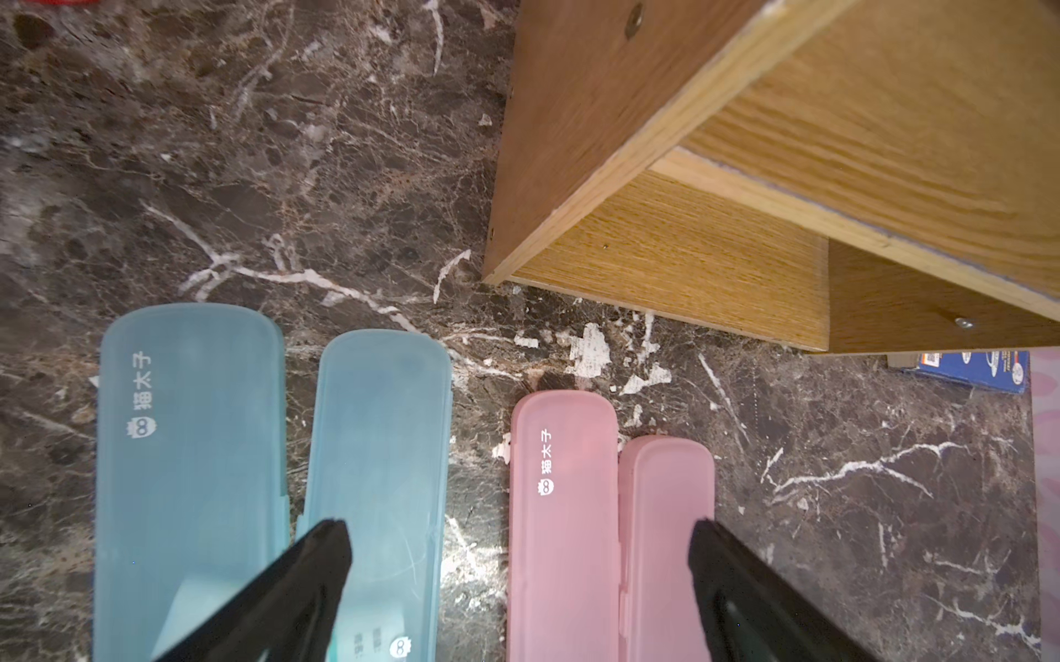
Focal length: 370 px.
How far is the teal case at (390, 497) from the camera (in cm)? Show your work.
Actual span ~ 7.4 cm
Edges: (306, 492), (444, 501)
Apparent span = sqrt((444 - 306)**2 + (501 - 492)**2) = 138 px
Depth = focal length * actual span / apparent span = 370 * 7.4 / 138 = 19.8 cm
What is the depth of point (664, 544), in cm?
26.1
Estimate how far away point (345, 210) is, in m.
0.233
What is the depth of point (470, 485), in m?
0.243
